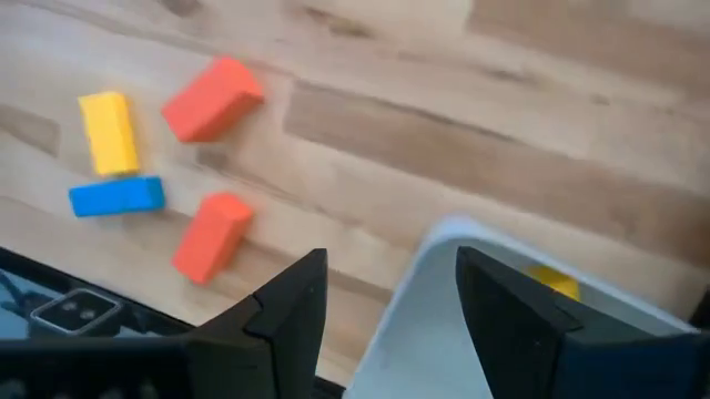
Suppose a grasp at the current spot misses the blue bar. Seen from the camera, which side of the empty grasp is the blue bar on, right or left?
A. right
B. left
B
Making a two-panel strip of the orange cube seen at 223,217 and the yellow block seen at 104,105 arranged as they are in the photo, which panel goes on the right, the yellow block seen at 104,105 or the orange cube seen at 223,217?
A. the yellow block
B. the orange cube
B
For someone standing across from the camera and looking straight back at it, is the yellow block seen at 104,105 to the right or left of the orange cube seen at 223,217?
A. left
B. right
B
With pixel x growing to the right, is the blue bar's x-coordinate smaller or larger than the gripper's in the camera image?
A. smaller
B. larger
A
